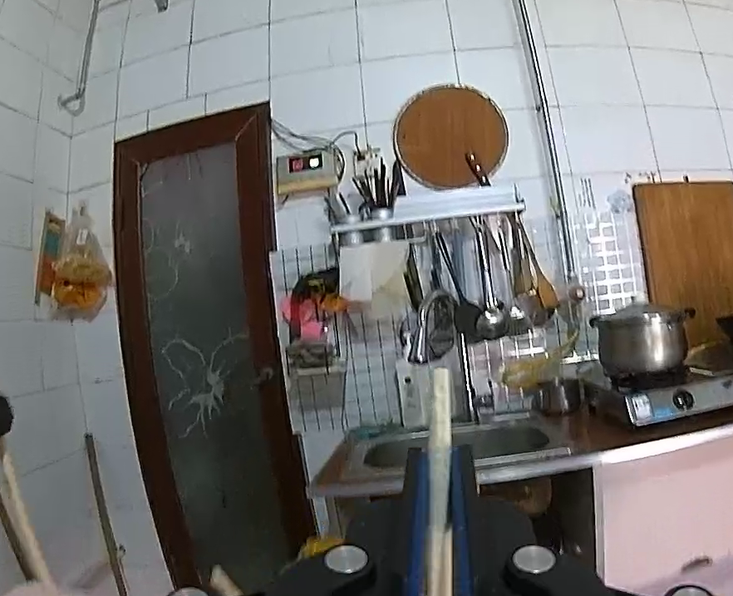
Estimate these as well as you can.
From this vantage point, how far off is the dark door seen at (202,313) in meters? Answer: 1.72 m
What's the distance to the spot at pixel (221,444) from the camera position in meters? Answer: 1.70 m
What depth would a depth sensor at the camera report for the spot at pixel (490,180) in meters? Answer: 1.59 m
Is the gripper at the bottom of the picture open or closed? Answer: Closed around a pale stick
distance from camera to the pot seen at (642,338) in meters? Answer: 1.12 m
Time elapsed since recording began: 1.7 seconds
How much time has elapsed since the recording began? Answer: The elapsed time is 1.7 seconds.
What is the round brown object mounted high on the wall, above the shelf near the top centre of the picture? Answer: A round wooden board
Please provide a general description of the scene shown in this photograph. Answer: The photograph shows a kitchen with white tiled walls and a brown-framed door with a patterned glass panel. Utensils hang from a wall rack above a sink, and a lidded metal pot rests on a stove to the right. Part of a gripper with blue inner pads is visible at the bottom of the picture.
